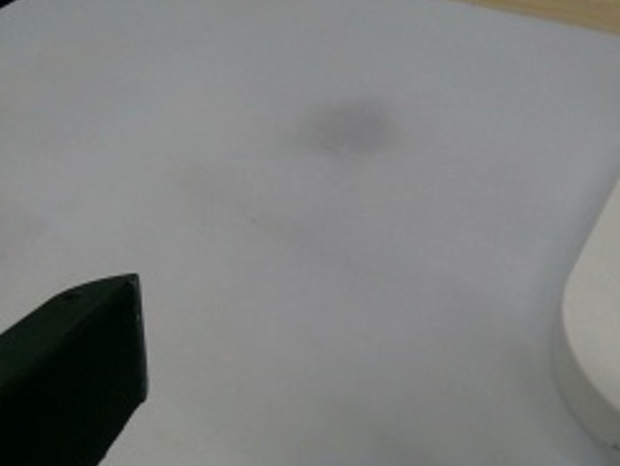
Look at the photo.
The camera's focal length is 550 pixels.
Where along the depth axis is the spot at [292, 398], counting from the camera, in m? 0.233 m
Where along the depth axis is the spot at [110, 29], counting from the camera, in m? 0.496 m
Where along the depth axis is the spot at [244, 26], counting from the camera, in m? 0.455 m
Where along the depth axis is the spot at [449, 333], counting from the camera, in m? 0.238 m
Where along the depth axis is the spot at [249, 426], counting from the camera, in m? 0.229 m
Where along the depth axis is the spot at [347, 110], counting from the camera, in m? 0.356 m
